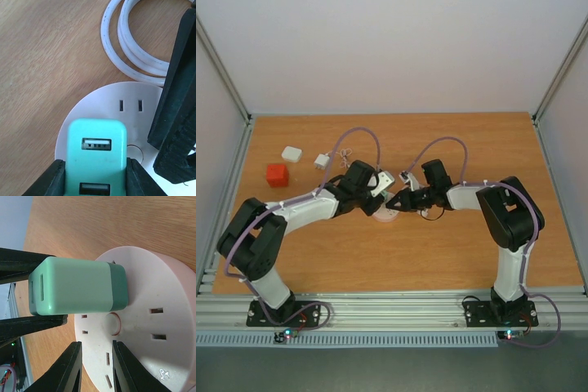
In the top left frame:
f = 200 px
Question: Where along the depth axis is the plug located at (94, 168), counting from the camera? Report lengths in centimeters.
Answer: 8.1 centimeters.

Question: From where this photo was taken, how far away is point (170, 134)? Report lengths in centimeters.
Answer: 8.9 centimeters.

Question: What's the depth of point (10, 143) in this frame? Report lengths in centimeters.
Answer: 16.6 centimeters.

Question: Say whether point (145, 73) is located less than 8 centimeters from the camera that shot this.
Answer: No.

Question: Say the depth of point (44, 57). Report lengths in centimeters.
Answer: 18.0 centimeters.

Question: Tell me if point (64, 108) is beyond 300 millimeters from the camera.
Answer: No.

